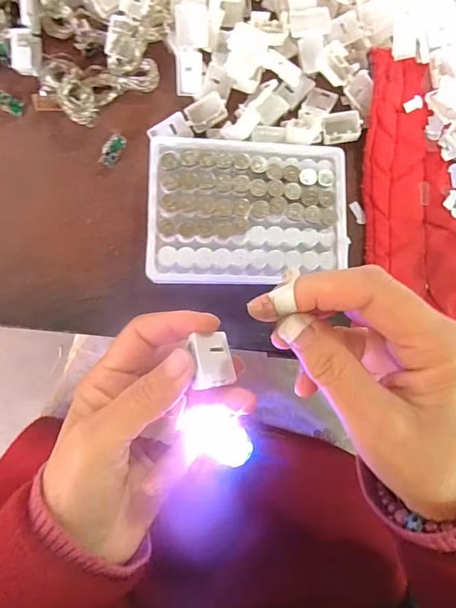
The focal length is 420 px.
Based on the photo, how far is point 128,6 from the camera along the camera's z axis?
27.6 centimetres

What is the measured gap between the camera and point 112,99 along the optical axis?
292 mm

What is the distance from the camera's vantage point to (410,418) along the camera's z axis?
16.8 cm

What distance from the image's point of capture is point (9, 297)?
277 millimetres

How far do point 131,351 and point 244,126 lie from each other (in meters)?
0.169

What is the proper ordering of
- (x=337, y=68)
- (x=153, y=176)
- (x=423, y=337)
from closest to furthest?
(x=423, y=337)
(x=153, y=176)
(x=337, y=68)

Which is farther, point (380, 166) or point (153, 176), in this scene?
point (380, 166)

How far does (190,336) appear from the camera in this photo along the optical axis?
211mm

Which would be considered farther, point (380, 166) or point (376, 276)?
point (380, 166)

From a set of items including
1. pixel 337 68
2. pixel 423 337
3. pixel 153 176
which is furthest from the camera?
pixel 337 68

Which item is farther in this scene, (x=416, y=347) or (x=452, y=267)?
(x=452, y=267)

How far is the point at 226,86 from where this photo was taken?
29.8 cm

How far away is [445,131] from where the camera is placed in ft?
1.011

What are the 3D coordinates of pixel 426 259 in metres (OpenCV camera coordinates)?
(0.142, -0.032, 0.303)

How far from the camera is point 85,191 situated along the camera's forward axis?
11.42 inches

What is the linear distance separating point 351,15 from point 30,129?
24.2 cm

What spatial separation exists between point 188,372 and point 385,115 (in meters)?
0.234

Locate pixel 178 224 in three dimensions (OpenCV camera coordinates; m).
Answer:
(-0.032, -0.051, 0.270)

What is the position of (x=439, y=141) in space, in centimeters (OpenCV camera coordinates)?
(15.6, -12.1, 31.0)

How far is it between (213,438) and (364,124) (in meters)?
0.238

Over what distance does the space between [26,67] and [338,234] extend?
0.237m

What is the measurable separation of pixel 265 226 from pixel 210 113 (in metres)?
0.093

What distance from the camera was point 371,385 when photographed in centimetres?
17.2
